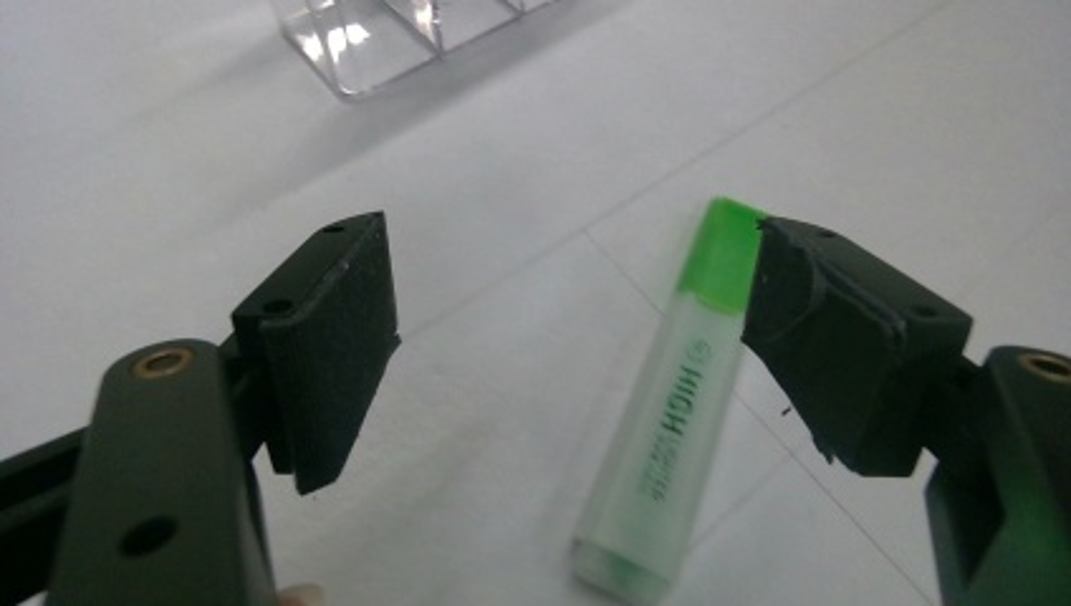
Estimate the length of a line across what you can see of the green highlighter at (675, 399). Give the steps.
True size ≈ 2.4 cm
Endpoints: (636, 384), (720, 417)
Size in pixels = √((720 − 636)² + (417 − 384)²) = 90 px
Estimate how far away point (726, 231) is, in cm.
17.1
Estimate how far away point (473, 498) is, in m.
0.14
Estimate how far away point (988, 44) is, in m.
0.23
